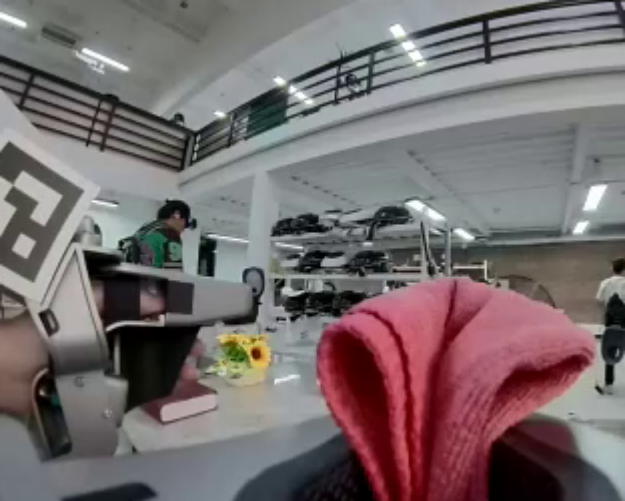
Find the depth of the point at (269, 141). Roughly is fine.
3.7 meters
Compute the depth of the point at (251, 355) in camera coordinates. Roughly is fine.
1.0 meters
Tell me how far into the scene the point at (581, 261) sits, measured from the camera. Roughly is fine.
4.2 meters
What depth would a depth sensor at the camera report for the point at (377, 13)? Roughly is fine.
3.5 meters
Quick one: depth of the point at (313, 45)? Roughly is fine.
4.4 meters
